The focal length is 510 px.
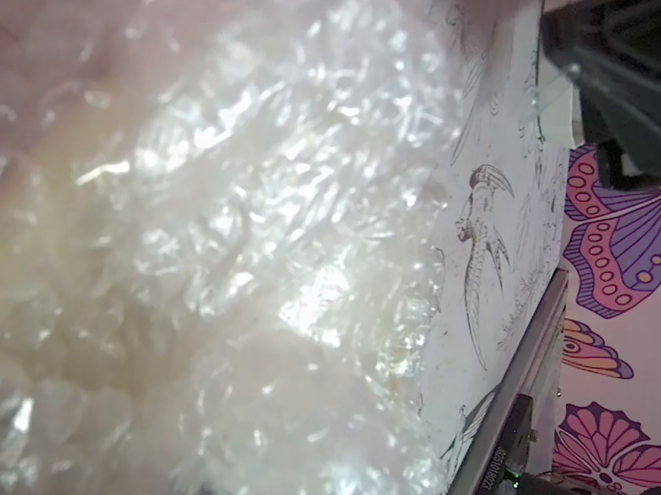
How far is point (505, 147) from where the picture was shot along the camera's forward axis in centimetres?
32.7

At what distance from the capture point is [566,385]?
2.308 feet

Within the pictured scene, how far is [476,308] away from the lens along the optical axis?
1.073 feet

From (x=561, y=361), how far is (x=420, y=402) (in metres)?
0.470

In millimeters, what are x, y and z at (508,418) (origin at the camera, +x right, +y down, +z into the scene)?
(123, 118, 433)

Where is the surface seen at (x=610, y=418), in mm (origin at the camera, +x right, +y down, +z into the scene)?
(305, 181, 703)

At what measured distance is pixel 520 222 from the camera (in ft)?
1.291

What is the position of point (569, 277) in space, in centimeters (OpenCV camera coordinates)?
(24.4, 2.8, 64.1)

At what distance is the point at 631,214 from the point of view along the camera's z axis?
23.25 inches

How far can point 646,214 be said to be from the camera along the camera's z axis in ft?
1.923

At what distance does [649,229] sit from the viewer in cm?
59.2

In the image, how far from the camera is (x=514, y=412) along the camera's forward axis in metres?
0.443

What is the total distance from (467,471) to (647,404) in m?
0.400

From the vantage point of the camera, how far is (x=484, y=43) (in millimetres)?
265
